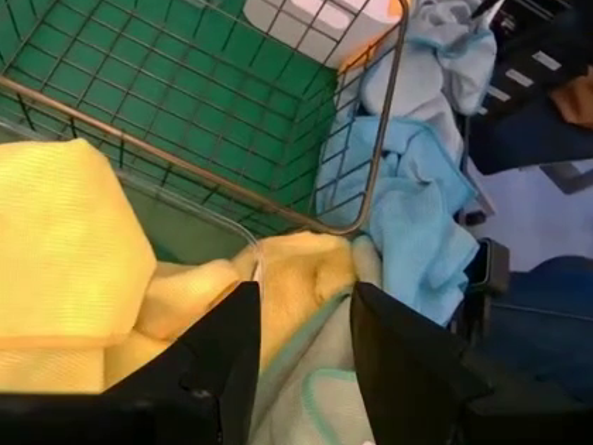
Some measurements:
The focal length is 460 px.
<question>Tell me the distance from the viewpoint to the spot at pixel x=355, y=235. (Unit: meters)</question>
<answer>0.37 meters.</answer>
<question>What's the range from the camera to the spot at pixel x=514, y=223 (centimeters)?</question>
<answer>178 centimeters.</answer>
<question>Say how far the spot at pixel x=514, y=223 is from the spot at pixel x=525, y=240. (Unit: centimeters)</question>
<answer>7 centimeters.</answer>
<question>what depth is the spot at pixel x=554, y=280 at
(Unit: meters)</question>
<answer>0.70 meters.</answer>
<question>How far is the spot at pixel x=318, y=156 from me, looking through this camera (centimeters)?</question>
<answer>43 centimeters.</answer>
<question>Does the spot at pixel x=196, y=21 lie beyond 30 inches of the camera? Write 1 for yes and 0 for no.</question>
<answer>0</answer>
